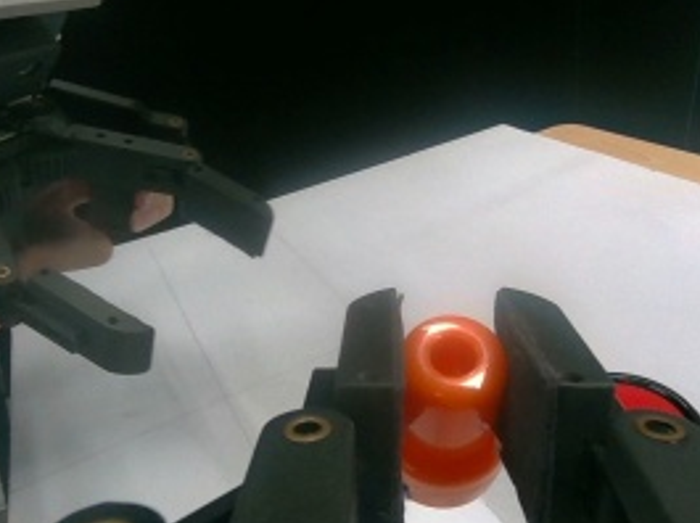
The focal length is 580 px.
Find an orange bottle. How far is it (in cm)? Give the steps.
Location: (450, 349)
Edge pixels: (452, 506), (456, 316)
Size in the image = sqrt((456 - 452)^2 + (506 - 316)^2) = 190 px
Physical size: about 3.3 cm
Distance from the camera = focal length * physical size / size in the image = 580 * 3.3 / 190 = 10.1 cm
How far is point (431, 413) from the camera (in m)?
0.092
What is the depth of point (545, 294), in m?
0.352
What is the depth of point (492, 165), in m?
0.536
